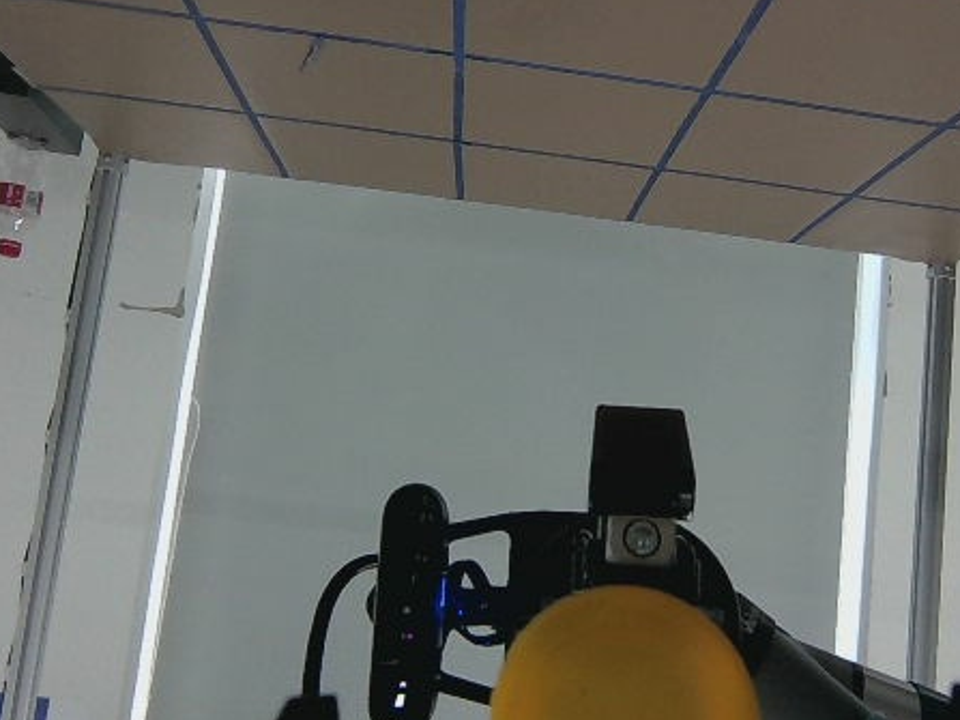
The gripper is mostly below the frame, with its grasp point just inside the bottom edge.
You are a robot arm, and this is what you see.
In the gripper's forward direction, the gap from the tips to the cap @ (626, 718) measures 3.0 centimeters.
